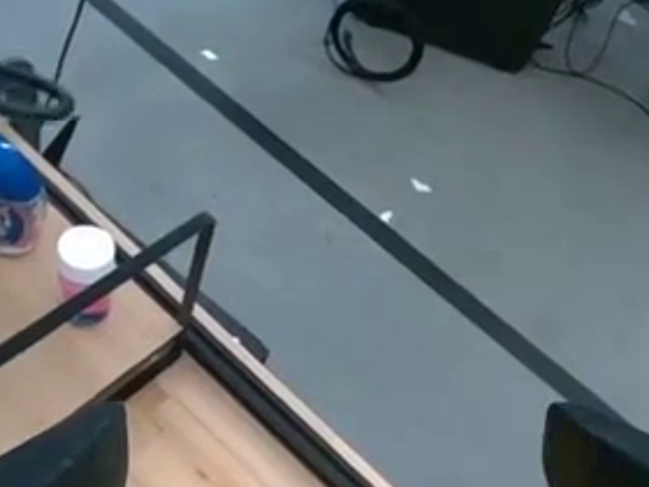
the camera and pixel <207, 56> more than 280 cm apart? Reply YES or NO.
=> NO
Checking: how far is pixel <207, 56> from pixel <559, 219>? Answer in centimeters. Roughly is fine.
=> Just about 112 cm.
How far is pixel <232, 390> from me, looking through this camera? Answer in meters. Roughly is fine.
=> It's about 0.61 m away.
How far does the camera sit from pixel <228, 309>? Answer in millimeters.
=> The depth is 1709 mm.
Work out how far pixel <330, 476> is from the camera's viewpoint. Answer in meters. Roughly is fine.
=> Approximately 0.58 m.
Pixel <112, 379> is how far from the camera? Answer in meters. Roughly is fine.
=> Roughly 0.54 m from the viewpoint.
